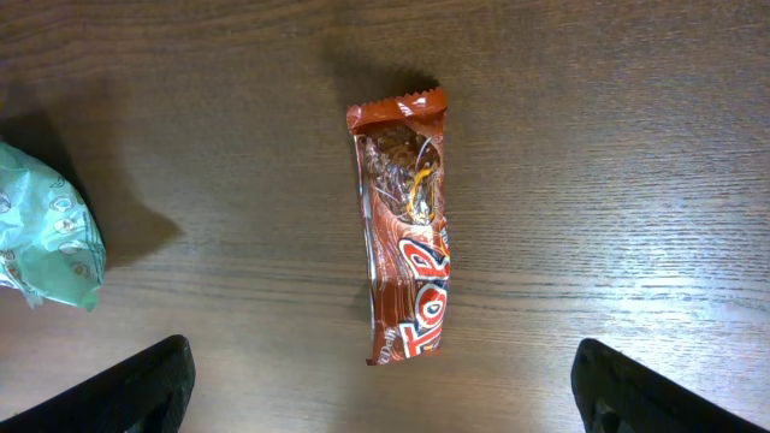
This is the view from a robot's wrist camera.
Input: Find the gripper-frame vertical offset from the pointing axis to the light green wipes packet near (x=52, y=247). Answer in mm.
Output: down: 54
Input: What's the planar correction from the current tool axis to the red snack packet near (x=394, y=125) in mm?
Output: right: 5, up: 34
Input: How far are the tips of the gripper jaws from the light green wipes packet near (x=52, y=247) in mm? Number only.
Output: 270
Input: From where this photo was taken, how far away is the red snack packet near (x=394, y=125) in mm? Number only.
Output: 179
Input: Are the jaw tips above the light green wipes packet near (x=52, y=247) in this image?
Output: no
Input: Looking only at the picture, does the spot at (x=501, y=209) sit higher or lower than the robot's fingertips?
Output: higher
